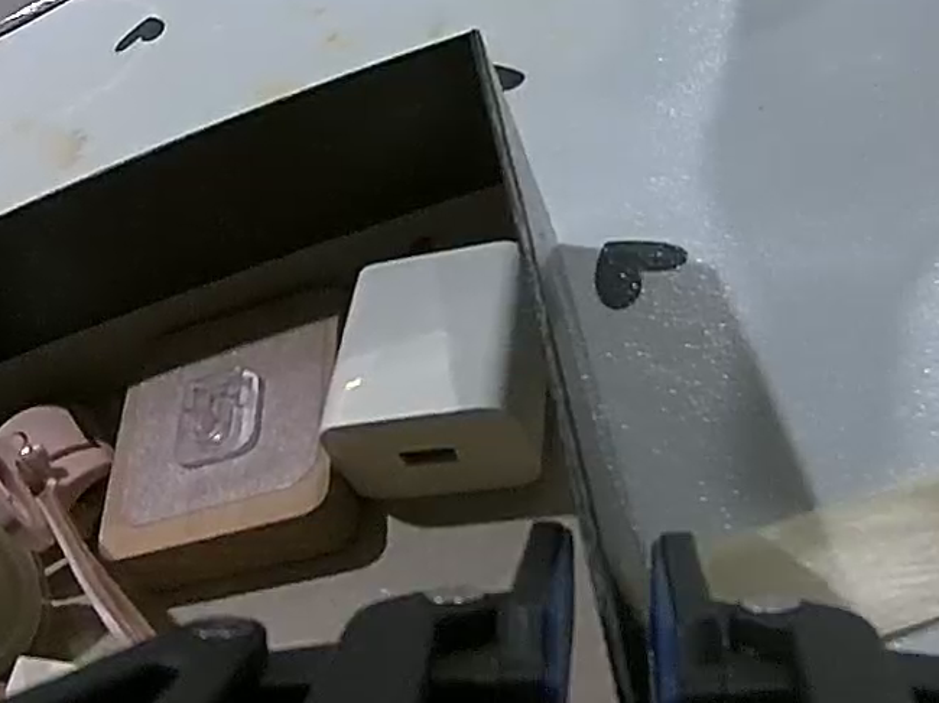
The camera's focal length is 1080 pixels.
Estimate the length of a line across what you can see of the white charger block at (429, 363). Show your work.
Actual size ≈ 5.6 cm
Endpoints: (418, 255), (444, 495)
Size in the image = √((444 − 418)² + (495 − 255)²) = 241 px
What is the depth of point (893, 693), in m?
0.08
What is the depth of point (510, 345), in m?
0.23
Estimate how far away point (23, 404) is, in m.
0.27
